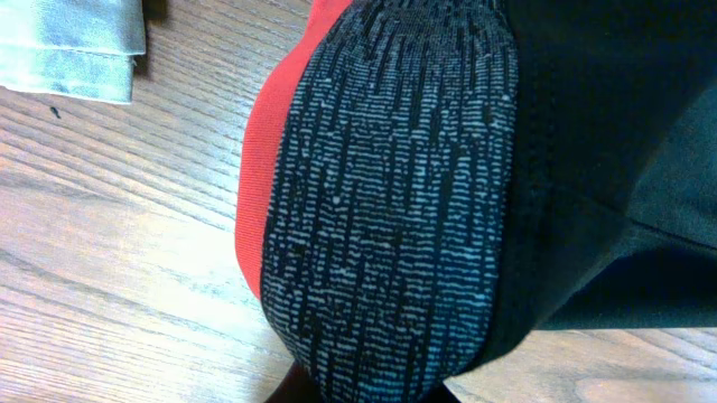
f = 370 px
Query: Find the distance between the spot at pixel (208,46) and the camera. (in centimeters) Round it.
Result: 15
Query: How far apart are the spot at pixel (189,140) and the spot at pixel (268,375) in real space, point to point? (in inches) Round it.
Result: 6
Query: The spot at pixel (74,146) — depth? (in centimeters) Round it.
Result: 17
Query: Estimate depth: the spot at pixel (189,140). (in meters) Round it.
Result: 0.16
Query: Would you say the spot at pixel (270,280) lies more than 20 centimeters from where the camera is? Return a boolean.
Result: False
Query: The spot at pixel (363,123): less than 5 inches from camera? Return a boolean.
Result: True
